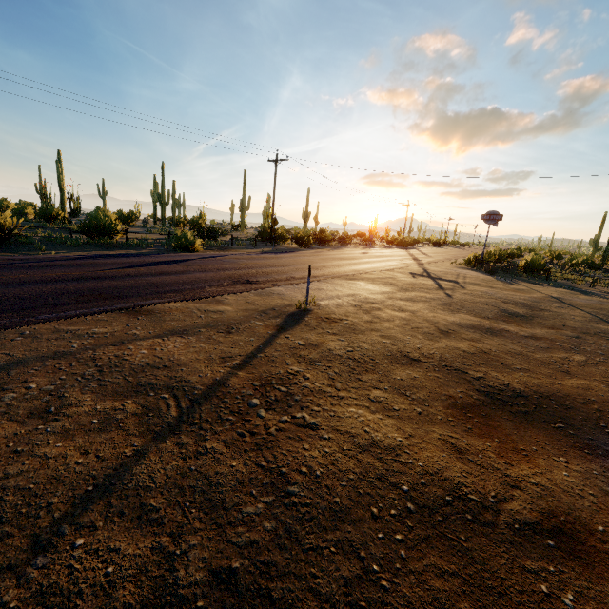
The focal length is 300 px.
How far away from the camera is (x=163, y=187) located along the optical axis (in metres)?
38.0

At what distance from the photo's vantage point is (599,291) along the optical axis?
63.9 feet

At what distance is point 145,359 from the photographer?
4.35 metres

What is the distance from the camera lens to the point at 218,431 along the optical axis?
3152mm

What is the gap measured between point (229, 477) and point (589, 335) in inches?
444

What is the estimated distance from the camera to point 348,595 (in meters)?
1.92

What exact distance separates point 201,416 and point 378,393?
2.38 metres

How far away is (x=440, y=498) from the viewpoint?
271 cm

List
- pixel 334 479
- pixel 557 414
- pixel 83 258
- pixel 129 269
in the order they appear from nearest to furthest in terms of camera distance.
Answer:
pixel 334 479 < pixel 557 414 < pixel 129 269 < pixel 83 258

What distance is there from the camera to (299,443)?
10.2 ft

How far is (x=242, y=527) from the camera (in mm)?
2213

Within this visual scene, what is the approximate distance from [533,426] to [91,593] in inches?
193

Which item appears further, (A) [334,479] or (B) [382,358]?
(B) [382,358]

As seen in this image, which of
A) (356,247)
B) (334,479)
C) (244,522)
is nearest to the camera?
(244,522)

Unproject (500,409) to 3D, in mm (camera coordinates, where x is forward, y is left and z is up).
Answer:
(4395, -2836, -1517)

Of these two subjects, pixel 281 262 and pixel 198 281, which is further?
pixel 281 262

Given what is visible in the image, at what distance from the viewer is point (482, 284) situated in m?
16.7

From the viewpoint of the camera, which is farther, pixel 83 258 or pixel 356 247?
pixel 356 247

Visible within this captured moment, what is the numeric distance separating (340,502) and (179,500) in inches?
50.4

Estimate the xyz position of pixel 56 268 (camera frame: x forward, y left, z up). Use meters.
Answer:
(9.54, 7.77, 1.12)

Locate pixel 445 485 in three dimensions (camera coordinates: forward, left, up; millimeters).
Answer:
(2852, -1323, -1698)

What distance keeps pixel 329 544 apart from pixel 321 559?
120 millimetres

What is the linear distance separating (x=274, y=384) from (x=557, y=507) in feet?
10.3
